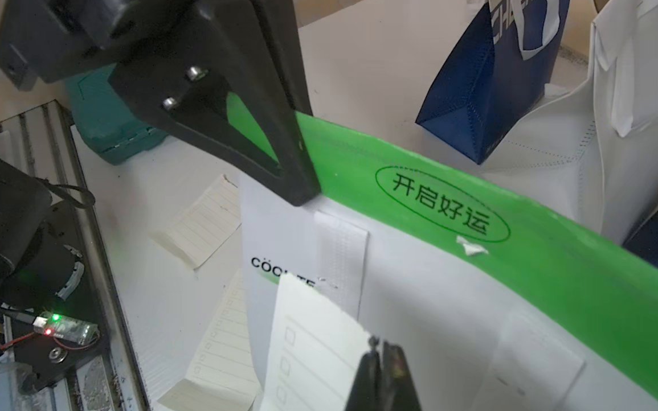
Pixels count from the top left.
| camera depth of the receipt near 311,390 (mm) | 136 |
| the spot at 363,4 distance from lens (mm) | 726 |
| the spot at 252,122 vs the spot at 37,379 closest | spot at 252,122 |
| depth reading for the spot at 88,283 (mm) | 452 |
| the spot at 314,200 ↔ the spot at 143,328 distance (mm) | 325 |
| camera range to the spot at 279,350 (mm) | 146 |
